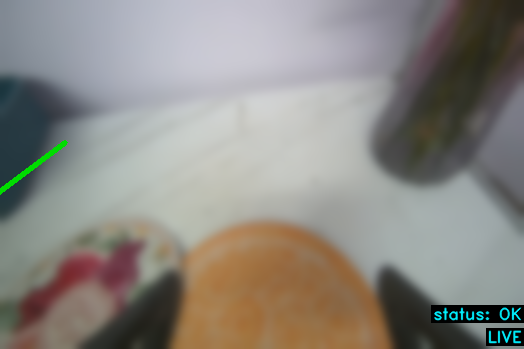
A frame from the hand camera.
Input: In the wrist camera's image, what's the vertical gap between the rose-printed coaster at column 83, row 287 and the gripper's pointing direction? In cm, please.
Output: down by 10.4
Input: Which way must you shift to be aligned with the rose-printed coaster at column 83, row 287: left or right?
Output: left
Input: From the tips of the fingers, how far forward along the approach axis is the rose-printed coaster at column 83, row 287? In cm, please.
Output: 6.5
